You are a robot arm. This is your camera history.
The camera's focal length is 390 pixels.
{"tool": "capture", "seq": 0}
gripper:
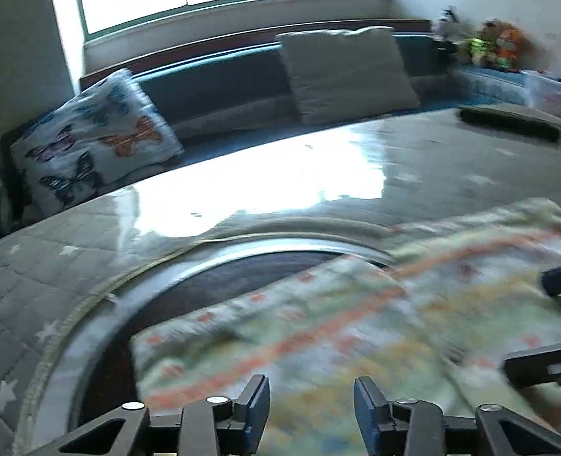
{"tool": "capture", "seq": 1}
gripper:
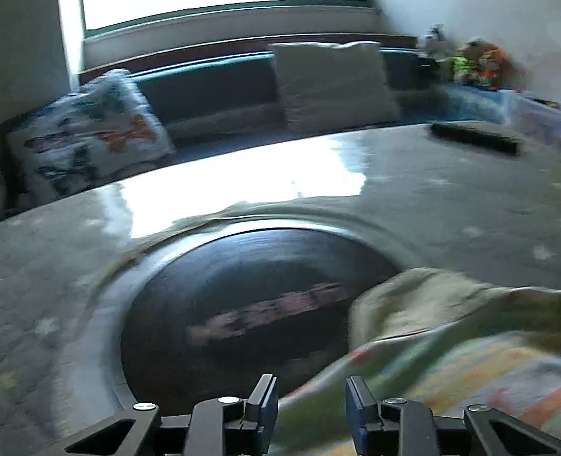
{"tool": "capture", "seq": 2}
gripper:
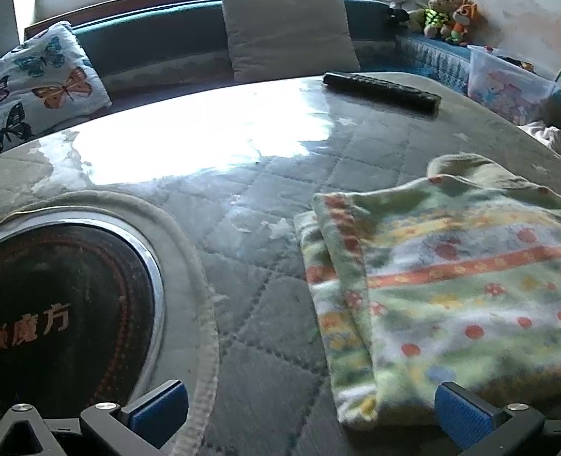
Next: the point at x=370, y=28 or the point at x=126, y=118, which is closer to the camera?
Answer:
The point at x=126, y=118.
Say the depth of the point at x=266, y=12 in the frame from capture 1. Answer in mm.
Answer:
Roughly 2364 mm.
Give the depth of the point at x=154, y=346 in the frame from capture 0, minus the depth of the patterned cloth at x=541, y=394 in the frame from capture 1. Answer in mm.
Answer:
65 mm.
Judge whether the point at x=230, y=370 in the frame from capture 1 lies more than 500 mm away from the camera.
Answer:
No.
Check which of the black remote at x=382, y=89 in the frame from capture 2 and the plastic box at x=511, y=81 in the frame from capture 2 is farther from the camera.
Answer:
The plastic box.
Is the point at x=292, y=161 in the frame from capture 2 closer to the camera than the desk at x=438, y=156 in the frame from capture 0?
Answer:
Yes.
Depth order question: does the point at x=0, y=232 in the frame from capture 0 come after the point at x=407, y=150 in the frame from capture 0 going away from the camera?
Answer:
Yes.
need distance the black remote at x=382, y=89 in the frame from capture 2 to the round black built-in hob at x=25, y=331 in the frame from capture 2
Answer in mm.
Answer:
Roughly 489 mm.
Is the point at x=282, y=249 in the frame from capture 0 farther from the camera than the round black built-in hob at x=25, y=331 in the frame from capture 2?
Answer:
Yes.
